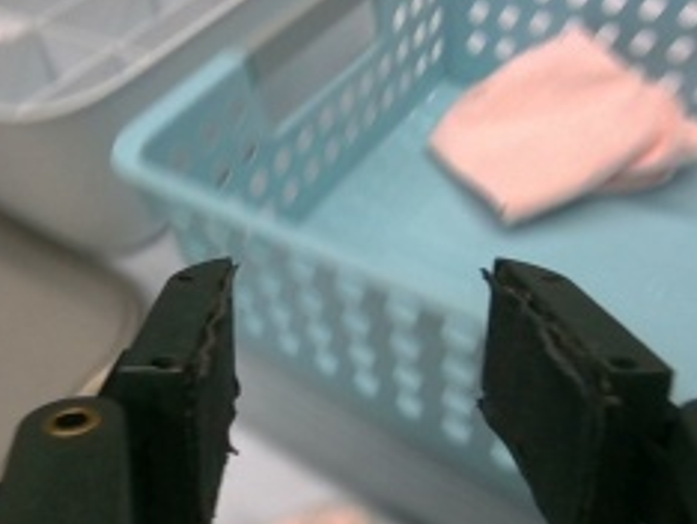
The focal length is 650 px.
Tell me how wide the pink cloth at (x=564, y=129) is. I'd estimate 7.9 centimetres.
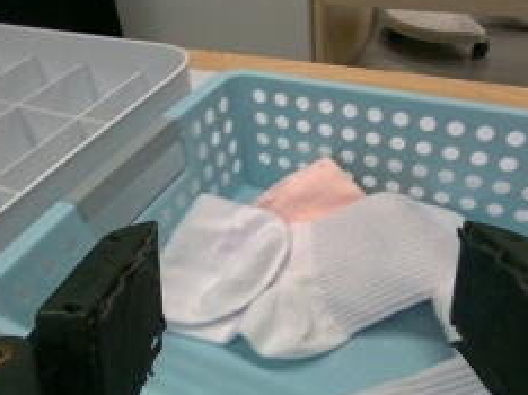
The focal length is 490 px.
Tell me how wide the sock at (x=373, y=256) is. I'd estimate 6.5 centimetres.
